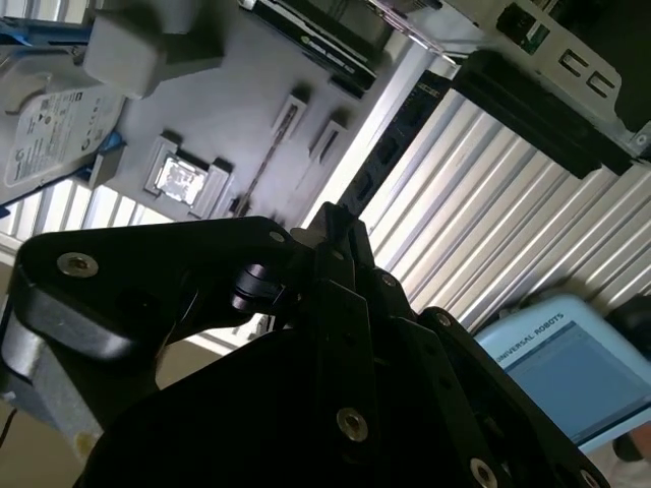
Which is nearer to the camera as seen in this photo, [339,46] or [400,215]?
[339,46]

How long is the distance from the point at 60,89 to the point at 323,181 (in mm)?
198

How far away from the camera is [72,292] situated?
0.066 metres

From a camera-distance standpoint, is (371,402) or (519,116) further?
(519,116)

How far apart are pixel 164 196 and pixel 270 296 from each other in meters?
0.282

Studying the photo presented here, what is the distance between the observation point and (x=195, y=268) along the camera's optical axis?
8.7 centimetres

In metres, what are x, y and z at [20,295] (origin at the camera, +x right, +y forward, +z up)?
(-0.050, 0.066, -0.009)

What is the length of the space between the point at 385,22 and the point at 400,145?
7.97 inches

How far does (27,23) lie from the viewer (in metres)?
0.199

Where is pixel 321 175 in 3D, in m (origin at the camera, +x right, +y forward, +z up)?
(-0.002, 0.349, 0.059)

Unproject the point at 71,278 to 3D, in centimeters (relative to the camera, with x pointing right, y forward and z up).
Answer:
(-4.3, 6.8, -0.6)

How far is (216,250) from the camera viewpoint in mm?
93

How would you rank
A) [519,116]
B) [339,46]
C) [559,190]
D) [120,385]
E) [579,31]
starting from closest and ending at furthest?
[120,385] → [519,116] → [339,46] → [579,31] → [559,190]

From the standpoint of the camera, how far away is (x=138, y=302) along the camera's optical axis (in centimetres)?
7.1

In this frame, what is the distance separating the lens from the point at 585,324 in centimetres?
38.7

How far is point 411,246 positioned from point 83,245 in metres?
0.336

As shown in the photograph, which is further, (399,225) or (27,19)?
(399,225)

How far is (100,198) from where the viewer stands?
370 mm

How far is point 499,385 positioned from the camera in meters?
0.096

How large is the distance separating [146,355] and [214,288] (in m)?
0.032

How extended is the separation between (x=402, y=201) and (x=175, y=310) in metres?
0.312

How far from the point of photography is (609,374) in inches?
16.42

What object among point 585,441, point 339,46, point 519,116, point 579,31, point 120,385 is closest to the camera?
point 120,385
